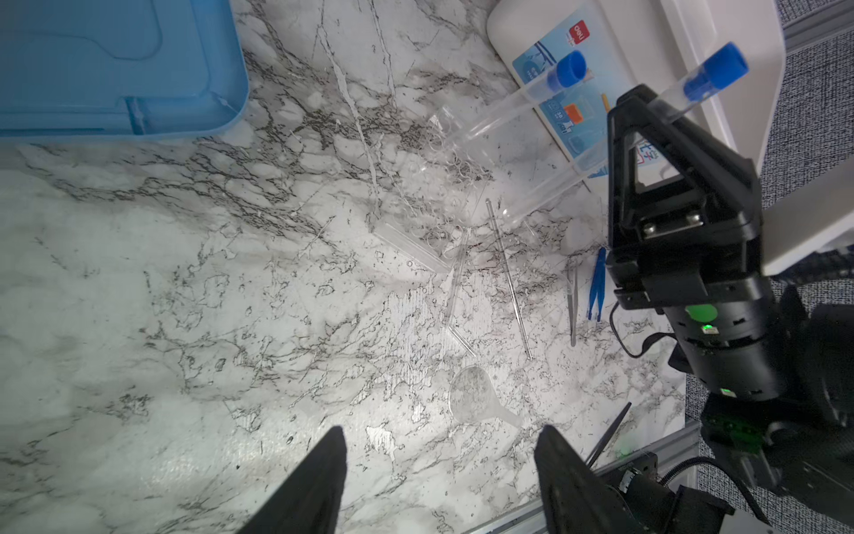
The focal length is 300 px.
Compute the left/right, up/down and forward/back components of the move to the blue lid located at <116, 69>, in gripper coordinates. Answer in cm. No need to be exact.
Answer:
20 to the left; 11 up; 16 forward
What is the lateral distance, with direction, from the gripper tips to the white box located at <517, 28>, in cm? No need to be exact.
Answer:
9 to the right
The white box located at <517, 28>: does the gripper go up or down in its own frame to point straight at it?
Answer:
up
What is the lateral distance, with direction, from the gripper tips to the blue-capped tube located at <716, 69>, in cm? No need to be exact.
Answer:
13 to the right
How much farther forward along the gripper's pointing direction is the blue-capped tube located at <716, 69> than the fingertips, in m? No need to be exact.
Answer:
0.10
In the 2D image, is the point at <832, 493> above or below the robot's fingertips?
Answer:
Below.
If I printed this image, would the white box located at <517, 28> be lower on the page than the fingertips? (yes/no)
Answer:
No.
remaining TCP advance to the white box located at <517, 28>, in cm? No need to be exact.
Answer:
33
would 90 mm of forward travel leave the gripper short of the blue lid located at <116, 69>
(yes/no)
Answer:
Yes.
